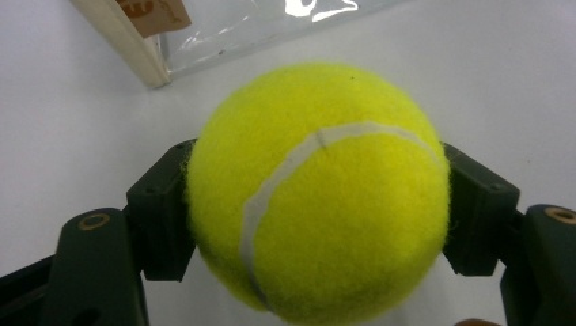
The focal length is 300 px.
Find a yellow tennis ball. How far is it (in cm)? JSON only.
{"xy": [318, 169], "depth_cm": 5.9}
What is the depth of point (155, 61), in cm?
11.3
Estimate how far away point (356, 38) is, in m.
0.127
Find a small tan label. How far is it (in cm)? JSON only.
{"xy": [159, 16], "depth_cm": 9.6}
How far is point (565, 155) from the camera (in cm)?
11.6
